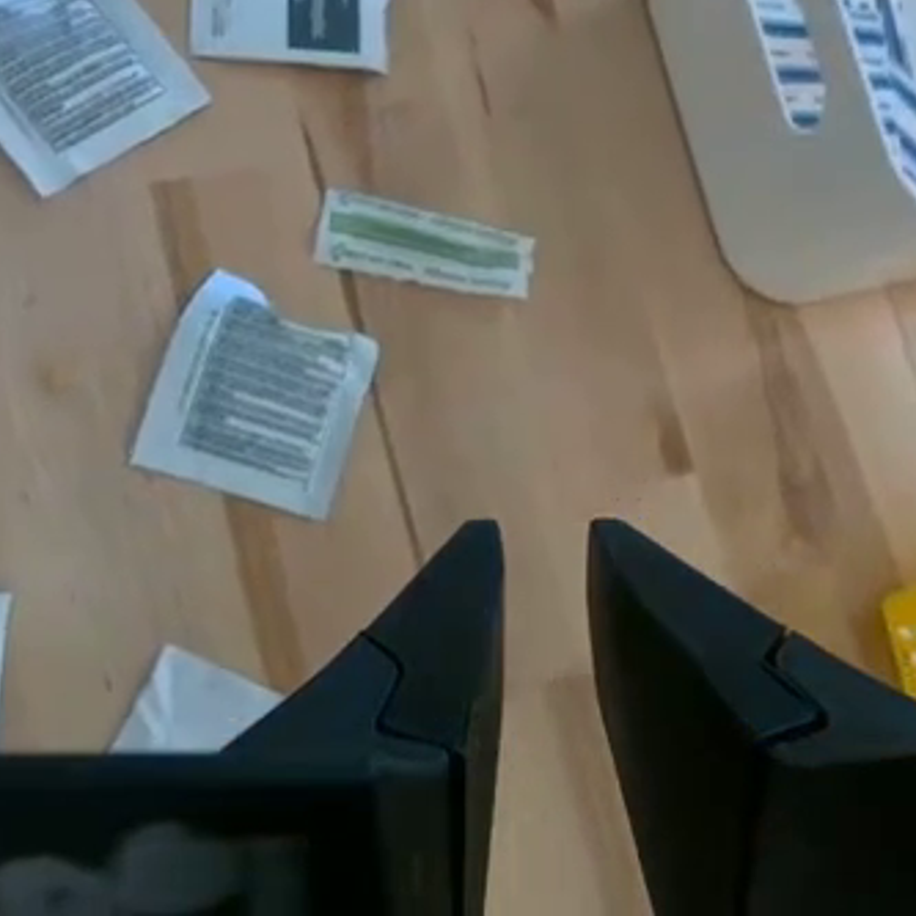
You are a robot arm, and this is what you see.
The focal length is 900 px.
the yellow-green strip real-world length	6 cm
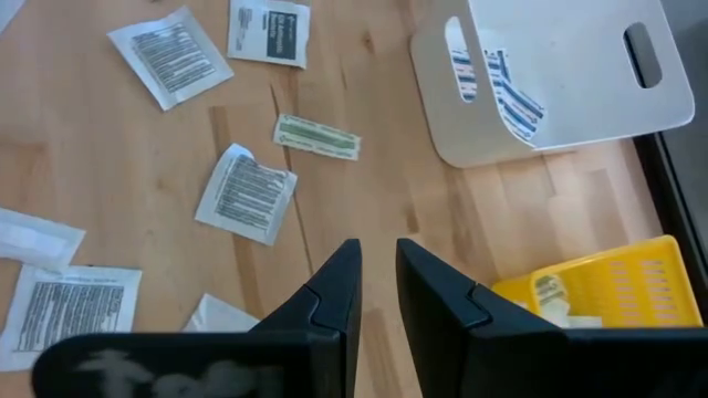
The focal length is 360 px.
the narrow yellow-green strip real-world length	6 cm
